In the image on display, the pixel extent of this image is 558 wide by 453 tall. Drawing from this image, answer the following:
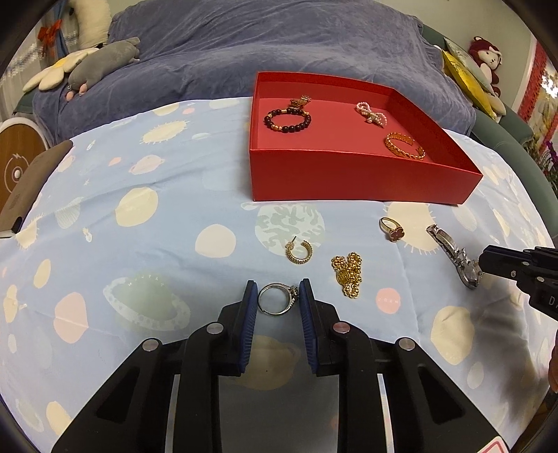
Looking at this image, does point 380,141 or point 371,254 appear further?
point 380,141

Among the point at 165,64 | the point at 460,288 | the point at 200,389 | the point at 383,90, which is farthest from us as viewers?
the point at 165,64

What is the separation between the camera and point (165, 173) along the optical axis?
185mm

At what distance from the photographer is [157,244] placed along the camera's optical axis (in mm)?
142

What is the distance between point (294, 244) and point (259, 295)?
4.5 cm

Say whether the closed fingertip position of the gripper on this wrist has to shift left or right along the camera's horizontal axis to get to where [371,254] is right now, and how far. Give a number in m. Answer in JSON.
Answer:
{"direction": "right", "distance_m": 0.068}

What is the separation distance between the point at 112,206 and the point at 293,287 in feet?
0.59

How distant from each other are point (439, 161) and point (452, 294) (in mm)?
182

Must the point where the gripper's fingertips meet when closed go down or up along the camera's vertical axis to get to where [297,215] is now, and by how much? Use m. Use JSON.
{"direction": "up", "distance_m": 0.049}

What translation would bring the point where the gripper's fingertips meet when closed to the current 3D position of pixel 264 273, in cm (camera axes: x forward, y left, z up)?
(0.7, 1.0, 1.0)

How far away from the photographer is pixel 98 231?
0.468ft

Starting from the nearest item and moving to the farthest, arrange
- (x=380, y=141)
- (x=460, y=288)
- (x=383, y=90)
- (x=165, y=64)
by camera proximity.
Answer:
1. (x=460, y=288)
2. (x=380, y=141)
3. (x=383, y=90)
4. (x=165, y=64)

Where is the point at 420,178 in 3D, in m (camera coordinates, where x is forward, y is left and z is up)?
(0.155, -0.121, 0.049)

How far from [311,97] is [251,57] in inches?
19.19

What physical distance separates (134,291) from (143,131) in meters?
0.24

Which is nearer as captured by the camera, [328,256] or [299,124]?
[328,256]

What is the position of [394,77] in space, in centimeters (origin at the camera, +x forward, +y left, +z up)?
(61.7, -46.8, 63.9)

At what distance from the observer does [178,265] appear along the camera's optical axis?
13.5 cm

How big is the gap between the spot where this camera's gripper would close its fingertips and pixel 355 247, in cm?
6.4

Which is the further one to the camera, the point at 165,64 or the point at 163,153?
the point at 165,64

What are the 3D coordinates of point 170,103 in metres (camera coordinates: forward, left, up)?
(0.595, 0.395, 0.468)

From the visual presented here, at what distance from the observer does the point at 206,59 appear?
0.55 m

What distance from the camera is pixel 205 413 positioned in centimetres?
3.9

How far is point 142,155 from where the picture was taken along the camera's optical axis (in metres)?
0.20

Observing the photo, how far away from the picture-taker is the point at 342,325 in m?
0.08

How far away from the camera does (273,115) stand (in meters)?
0.26
